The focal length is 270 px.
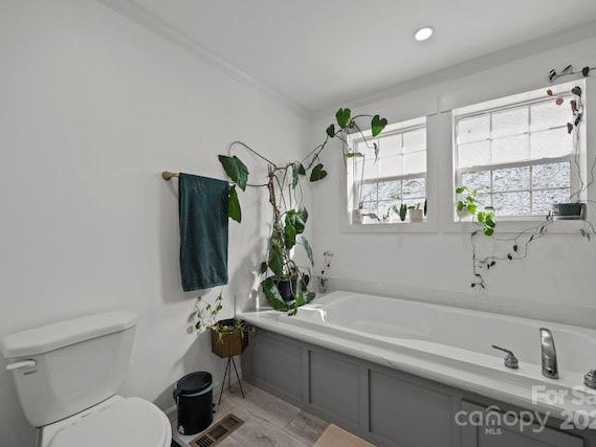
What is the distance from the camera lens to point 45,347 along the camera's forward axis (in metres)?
1.14

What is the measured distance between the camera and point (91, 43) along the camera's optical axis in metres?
1.51

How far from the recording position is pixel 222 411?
1869 mm

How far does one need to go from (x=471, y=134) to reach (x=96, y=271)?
9.46 ft

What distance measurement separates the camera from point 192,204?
1.89 m

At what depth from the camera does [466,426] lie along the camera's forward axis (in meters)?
1.26

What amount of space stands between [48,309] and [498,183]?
306 centimetres

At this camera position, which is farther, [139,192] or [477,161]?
[477,161]

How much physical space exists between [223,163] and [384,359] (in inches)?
68.4

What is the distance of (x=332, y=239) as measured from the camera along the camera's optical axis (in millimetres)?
2969

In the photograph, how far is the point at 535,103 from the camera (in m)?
2.03

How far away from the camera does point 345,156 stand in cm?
287

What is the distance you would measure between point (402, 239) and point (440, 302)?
0.62 meters

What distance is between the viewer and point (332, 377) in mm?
1746

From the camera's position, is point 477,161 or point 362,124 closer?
point 477,161

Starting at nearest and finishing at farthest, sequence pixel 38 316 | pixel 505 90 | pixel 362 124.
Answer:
pixel 38 316 → pixel 505 90 → pixel 362 124

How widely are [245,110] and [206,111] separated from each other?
399 millimetres

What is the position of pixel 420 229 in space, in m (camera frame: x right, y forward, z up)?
(1.10, 2.38, -0.06)

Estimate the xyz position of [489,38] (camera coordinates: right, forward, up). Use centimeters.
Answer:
(135, 186, 130)

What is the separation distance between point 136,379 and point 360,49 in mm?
2679

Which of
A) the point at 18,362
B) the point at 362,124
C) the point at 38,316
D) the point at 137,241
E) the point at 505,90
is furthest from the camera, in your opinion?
the point at 362,124

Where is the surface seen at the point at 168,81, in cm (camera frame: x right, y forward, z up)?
(-87, 184, 96)

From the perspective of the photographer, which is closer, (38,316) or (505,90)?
(38,316)
